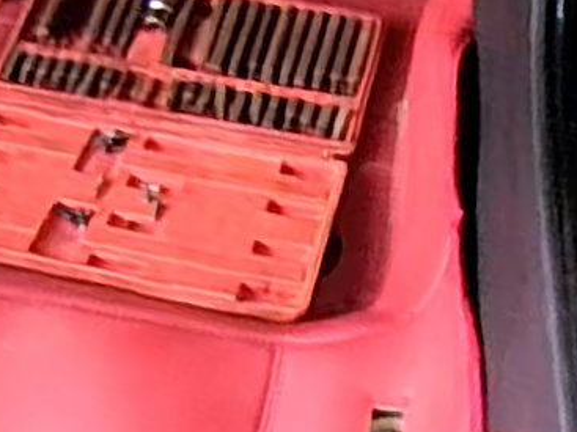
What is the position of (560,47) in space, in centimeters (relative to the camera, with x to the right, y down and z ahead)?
(12.9, -8.0, 49.1)

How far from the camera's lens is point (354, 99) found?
777 millimetres

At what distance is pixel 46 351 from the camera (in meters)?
0.648

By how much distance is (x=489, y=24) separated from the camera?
0.698m

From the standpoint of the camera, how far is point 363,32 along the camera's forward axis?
812 millimetres

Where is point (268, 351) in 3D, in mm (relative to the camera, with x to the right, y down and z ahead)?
(-12, 82, 644)

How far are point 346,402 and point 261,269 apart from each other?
4.81 inches

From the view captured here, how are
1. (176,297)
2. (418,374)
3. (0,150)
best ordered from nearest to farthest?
(418,374) → (176,297) → (0,150)

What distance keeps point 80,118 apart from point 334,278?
0.758ft

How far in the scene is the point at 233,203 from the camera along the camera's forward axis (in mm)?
730

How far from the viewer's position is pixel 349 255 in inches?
28.23

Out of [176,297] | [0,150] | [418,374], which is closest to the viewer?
[418,374]

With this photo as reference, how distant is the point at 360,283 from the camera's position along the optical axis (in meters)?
0.702

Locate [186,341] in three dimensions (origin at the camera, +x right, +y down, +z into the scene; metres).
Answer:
(-0.063, 0.077, 0.652)

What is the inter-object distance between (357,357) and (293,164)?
0.177m

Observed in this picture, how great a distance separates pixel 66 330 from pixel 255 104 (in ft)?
0.758

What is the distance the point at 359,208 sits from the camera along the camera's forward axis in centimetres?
73.7

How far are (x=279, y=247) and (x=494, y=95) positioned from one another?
174 mm

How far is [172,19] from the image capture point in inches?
32.49

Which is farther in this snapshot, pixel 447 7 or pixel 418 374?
pixel 447 7

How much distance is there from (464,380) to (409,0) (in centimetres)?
37.0

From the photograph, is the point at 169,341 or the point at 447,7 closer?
the point at 169,341

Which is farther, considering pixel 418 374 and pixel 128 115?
pixel 128 115
